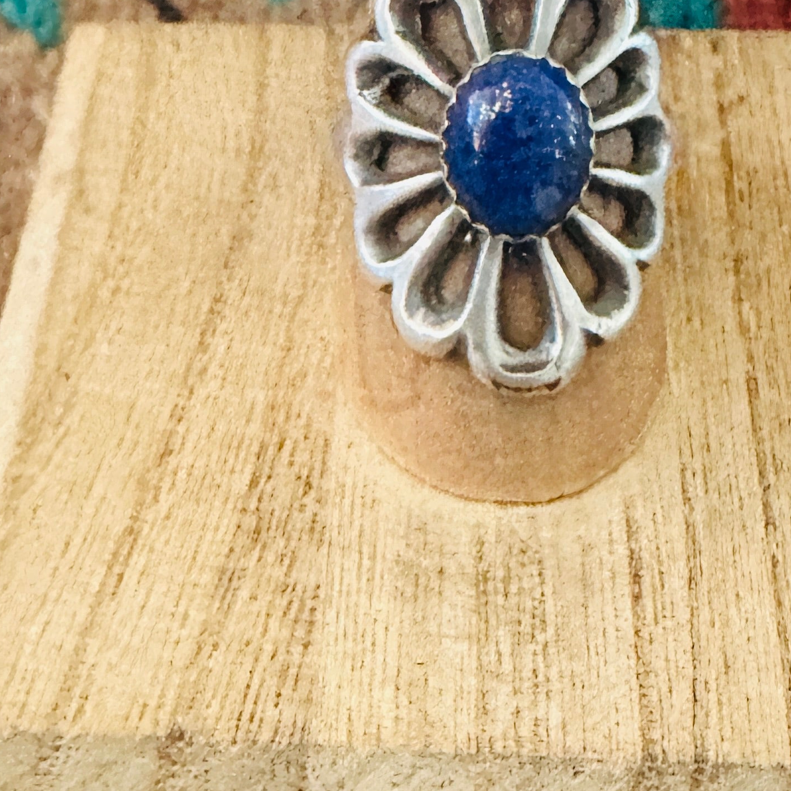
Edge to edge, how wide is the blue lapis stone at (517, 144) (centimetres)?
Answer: Approx. 0.9 cm.
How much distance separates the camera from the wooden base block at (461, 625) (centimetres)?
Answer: Approx. 16.0 cm.
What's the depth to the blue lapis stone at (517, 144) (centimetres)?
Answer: Approx. 15.4 cm.
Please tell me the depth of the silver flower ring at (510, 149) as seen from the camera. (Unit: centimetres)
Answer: Approx. 15.4 cm.
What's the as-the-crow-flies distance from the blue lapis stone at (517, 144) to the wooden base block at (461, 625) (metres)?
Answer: Approx. 0.031 m.
